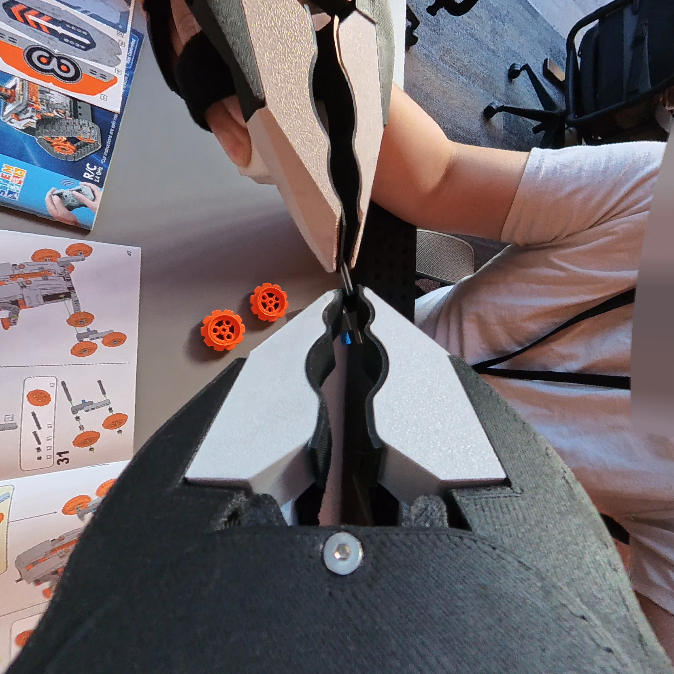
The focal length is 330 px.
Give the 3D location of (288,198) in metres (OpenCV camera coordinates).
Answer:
(-0.019, -0.056, 0.130)

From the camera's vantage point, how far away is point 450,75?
4.933ft

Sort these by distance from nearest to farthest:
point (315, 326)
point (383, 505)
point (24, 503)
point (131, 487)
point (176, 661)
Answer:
point (176, 661), point (131, 487), point (315, 326), point (24, 503), point (383, 505)

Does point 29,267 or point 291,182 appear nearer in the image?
point 291,182

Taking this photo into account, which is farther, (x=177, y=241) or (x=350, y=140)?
(x=177, y=241)

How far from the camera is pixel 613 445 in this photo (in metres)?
0.326

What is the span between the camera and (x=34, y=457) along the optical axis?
0.856 ft

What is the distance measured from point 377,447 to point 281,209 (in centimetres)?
34.1

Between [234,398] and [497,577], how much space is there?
65mm

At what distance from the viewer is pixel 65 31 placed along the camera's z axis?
0.266 meters

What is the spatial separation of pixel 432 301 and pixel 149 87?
446 millimetres

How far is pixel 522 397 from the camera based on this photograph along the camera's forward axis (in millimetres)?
392

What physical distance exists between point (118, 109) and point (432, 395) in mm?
361

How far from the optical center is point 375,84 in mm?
138

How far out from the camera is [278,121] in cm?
11.2

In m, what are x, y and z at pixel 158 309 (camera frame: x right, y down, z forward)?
(-0.161, -0.026, 0.304)

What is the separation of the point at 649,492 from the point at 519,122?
217.2 cm

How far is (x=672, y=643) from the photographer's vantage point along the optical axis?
25.1 centimetres

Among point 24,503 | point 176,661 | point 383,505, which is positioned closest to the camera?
point 176,661

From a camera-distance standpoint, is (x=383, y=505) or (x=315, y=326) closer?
(x=315, y=326)

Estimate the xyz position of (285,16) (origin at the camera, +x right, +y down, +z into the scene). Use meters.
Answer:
(-0.017, -0.110, 0.109)

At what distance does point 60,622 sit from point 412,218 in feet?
1.364

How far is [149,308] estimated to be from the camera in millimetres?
300
